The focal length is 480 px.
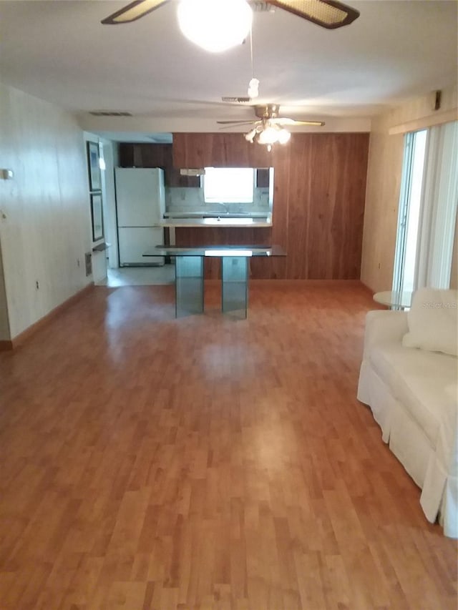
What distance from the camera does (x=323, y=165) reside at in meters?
6.80

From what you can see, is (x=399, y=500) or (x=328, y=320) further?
(x=328, y=320)

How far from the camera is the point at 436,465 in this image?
215 cm

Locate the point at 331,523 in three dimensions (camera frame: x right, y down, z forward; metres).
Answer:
(0.47, 1.00, 2.20)

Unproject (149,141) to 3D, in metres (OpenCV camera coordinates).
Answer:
(-1.41, -2.91, 8.60)

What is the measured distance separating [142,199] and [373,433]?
6.54 meters

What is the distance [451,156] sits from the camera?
14.5ft

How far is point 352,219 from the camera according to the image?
6.96m

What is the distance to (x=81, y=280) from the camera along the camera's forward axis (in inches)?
258

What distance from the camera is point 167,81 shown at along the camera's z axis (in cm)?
396

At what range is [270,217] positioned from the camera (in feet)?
23.0

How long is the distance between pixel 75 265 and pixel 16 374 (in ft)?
8.53

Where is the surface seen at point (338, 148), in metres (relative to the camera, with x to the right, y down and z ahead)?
(1.54, -2.20, 6.76)

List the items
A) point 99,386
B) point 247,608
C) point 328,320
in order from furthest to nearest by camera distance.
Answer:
1. point 328,320
2. point 99,386
3. point 247,608

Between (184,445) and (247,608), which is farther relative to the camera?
(184,445)

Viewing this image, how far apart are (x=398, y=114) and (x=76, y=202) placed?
411cm

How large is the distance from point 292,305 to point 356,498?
3.81 meters

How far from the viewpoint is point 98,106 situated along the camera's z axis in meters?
5.46

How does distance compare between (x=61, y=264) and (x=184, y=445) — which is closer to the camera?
(x=184, y=445)

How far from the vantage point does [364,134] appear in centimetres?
671

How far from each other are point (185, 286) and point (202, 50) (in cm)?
287

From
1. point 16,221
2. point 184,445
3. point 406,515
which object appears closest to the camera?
point 406,515

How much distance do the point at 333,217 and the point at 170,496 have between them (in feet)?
17.7
